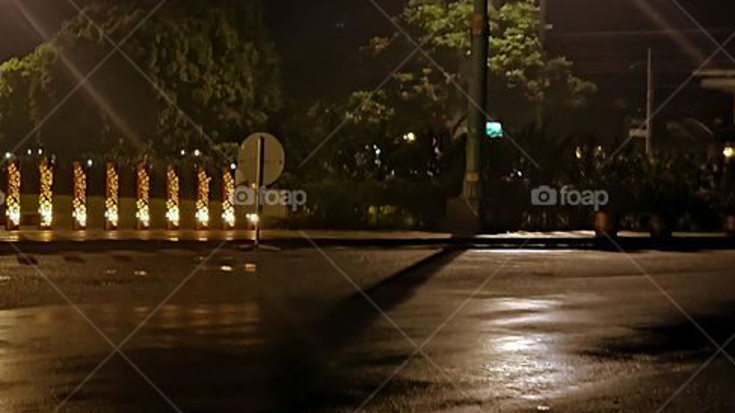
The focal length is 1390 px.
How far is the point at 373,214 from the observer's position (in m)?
33.2

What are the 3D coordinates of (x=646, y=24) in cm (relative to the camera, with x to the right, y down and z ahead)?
(1373, -900, 7009)

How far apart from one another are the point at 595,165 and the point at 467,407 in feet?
98.4

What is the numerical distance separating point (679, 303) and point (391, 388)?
7.87m

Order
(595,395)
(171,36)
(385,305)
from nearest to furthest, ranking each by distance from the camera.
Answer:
(595,395), (385,305), (171,36)

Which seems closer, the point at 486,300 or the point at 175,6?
the point at 486,300

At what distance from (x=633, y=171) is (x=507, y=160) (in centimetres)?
406

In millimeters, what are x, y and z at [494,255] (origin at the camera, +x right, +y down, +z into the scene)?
(2237, 865, 25130)

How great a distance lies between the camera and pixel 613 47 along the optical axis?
228 feet

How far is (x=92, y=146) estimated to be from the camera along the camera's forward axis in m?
44.6

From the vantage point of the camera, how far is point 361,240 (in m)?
27.4

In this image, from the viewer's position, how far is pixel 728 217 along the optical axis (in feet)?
124

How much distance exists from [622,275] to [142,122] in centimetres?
2458

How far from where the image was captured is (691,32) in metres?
68.5

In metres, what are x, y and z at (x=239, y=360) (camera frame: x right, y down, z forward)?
(-0.99, 1.19, 10.77)

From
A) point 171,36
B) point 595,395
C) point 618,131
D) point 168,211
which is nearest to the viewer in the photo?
point 595,395

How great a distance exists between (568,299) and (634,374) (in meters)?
6.05

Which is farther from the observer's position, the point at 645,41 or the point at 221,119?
the point at 645,41

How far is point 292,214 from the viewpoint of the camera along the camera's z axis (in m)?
32.7

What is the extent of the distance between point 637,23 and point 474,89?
44.9m

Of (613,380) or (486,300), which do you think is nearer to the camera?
(613,380)

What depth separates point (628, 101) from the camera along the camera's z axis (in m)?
65.4

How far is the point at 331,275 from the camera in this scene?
19273 millimetres
